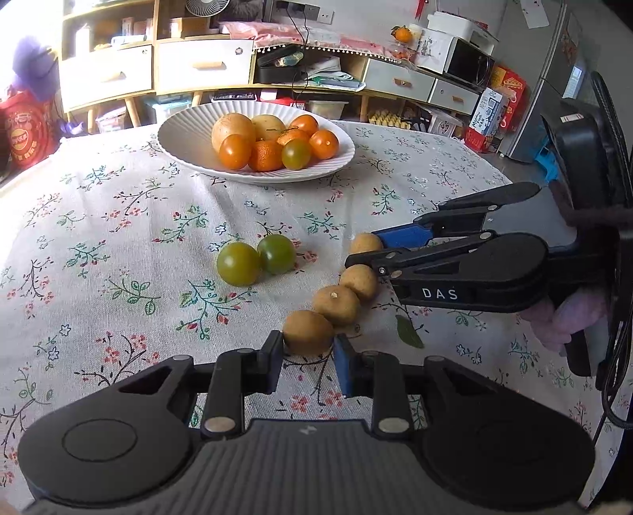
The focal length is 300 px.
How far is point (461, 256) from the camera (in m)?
0.132
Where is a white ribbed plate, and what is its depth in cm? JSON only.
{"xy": [185, 133], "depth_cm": 27.5}
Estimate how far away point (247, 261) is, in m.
0.179
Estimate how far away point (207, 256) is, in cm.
20.2
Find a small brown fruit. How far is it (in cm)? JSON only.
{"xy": [337, 303], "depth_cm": 17.2}
